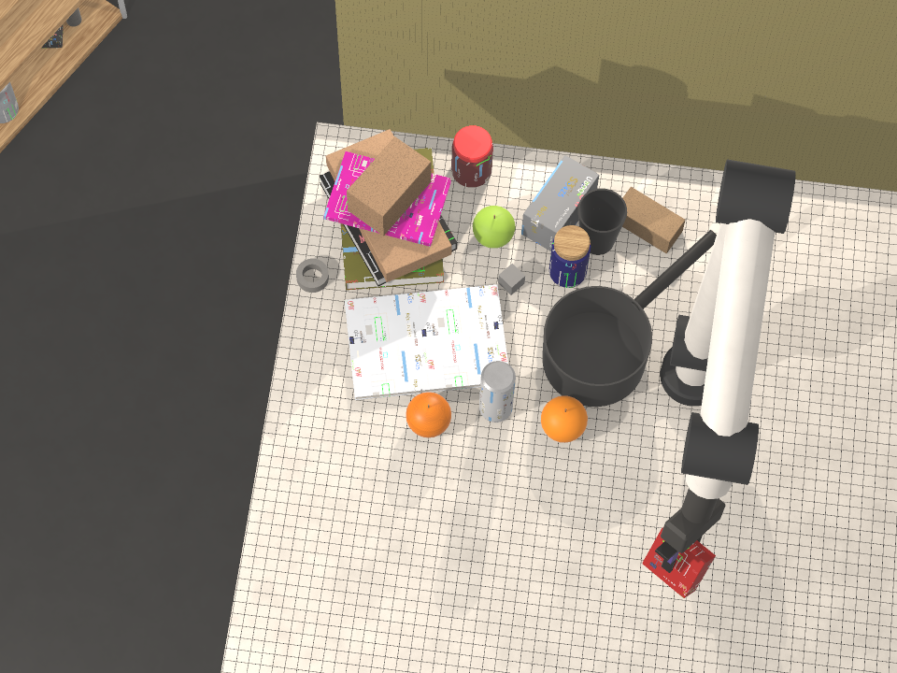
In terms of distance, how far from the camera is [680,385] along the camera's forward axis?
3474 mm

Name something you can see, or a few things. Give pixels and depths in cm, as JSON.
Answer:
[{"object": "book", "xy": [423, 340], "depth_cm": 352.3}, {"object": "jar", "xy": [569, 256], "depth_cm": 347.0}]

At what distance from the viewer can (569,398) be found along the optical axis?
11.277ft

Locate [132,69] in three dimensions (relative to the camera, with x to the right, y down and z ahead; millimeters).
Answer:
(-648, -546, 4521)

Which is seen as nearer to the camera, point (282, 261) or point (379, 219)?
point (379, 219)

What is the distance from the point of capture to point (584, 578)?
3.38 m

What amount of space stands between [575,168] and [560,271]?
7.01 inches

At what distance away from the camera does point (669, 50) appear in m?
3.84

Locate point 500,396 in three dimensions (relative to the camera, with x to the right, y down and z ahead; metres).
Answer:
(0.079, 0.092, 3.378)

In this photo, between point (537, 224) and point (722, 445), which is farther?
point (537, 224)

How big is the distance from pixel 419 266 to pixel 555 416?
1.093 feet

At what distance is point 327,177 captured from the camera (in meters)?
3.59

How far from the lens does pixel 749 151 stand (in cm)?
413.5

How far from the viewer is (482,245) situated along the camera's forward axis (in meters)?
3.60

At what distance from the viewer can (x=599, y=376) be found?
351.2 centimetres

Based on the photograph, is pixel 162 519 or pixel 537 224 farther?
pixel 162 519

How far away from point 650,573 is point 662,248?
549 millimetres

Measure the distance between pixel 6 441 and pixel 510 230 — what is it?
119.8 centimetres
